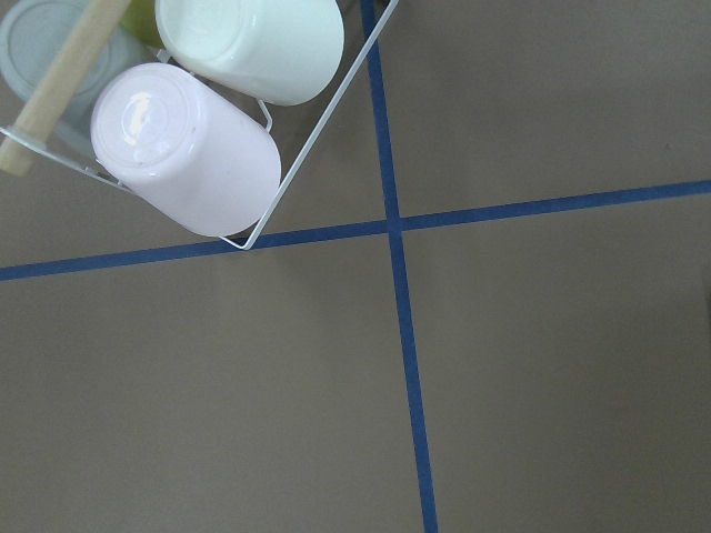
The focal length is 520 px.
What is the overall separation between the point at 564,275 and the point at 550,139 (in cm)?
10.1

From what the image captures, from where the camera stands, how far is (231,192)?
0.26 meters

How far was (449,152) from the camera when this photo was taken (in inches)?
15.14

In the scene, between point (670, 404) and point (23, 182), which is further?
point (23, 182)

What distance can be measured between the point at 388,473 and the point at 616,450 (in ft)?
0.54

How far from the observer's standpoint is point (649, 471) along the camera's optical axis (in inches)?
14.49

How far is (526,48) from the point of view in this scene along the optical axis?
38.4 centimetres

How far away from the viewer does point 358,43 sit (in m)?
0.39

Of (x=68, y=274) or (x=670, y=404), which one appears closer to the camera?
(x=670, y=404)

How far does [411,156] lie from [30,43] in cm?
24.4

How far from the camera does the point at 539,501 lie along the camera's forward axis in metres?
0.37

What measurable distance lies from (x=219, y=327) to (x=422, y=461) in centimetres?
18.0

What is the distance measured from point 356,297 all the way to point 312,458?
123mm

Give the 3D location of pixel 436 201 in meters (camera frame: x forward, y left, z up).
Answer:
(0.384, -0.059, 0.051)

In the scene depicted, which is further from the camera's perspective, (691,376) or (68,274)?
(68,274)

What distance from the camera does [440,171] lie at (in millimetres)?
384

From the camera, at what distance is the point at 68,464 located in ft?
1.28

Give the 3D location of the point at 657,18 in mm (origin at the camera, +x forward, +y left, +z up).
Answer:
(380, -223, 186)

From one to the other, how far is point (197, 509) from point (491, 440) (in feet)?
0.73

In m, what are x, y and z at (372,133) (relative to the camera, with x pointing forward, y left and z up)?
(0.388, -0.012, 0.102)

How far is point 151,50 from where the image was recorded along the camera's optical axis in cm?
27.5
